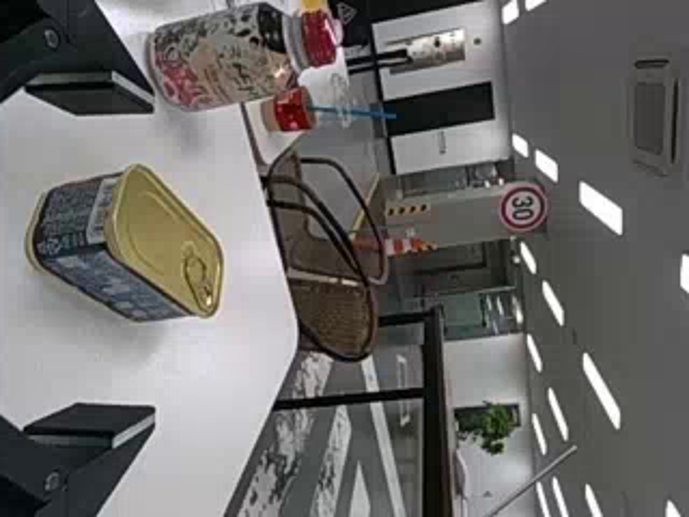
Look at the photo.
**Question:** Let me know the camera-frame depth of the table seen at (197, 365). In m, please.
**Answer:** 0.356

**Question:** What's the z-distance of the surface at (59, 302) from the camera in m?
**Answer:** 0.241

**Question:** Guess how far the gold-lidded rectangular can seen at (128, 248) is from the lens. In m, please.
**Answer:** 0.226

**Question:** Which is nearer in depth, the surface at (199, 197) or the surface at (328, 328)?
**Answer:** surface at (199, 197)

